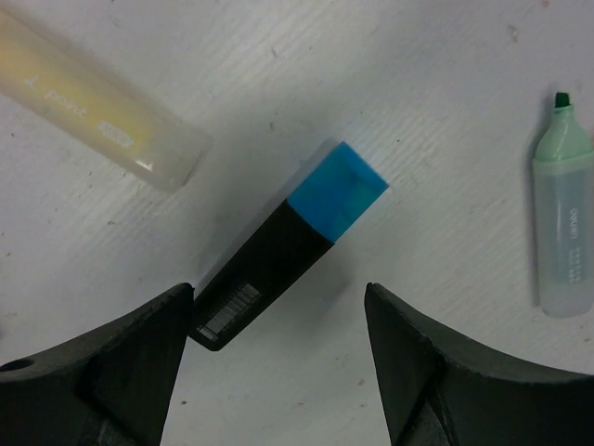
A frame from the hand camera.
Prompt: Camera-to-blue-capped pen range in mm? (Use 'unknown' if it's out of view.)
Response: 148 mm

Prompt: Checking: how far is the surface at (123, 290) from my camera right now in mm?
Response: 159 mm

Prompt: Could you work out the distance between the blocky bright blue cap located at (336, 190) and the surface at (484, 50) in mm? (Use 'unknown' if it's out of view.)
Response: 81 mm

